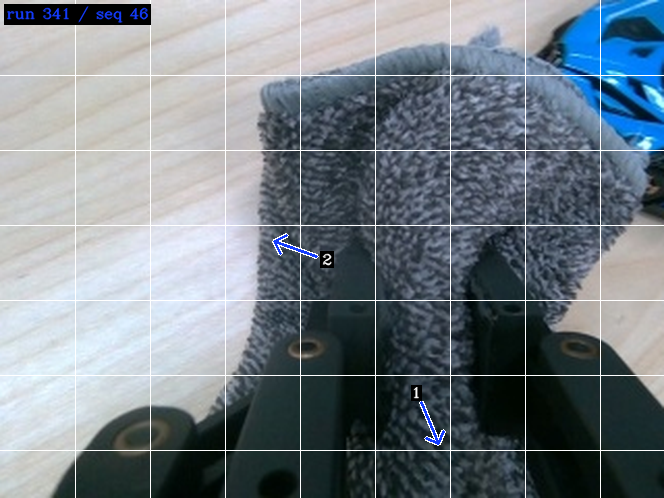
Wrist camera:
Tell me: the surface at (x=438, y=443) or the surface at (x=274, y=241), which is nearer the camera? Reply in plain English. When the surface at (x=438, y=443) and the surface at (x=274, y=241) are compared by distance to the camera, the closer is the surface at (x=438, y=443).
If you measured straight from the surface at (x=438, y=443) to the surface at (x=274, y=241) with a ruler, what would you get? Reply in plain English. The Euclidean distance from the surface at (x=438, y=443) to the surface at (x=274, y=241) measures 5.1 cm.
